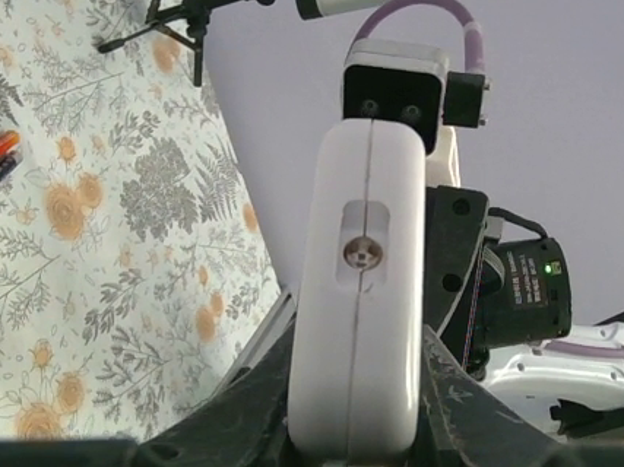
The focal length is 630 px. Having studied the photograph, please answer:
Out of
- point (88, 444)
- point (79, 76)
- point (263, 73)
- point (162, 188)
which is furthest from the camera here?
point (263, 73)

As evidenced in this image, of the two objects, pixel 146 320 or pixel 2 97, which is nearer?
pixel 2 97

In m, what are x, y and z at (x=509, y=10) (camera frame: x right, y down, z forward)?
(0.242, -0.273, 0.755)

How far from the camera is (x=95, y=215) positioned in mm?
553

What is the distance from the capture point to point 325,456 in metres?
0.085

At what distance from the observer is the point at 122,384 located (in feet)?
1.753

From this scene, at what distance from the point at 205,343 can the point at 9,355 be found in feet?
0.859

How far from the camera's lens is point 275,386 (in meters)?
0.101

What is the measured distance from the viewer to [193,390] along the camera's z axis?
636 millimetres

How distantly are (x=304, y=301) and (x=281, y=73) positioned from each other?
79.0cm

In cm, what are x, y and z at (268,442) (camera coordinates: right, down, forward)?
(-0.5, 2.6, 7.9)

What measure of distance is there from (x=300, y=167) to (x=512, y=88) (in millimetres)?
301

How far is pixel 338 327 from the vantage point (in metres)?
0.087

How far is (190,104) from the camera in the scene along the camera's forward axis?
0.774m

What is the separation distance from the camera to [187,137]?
0.743 m

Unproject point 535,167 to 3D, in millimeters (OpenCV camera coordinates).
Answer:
(295, -88, 805)

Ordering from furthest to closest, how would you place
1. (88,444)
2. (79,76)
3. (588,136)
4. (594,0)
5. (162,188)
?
(588,136) > (594,0) > (162,188) > (79,76) > (88,444)

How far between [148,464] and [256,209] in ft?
2.871

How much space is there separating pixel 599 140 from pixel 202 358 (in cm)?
55.4

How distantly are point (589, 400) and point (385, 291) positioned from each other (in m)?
0.458

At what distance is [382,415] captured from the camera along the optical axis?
0.271ft

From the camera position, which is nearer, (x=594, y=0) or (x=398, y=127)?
(x=398, y=127)

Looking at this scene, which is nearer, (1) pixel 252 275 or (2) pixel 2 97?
(2) pixel 2 97
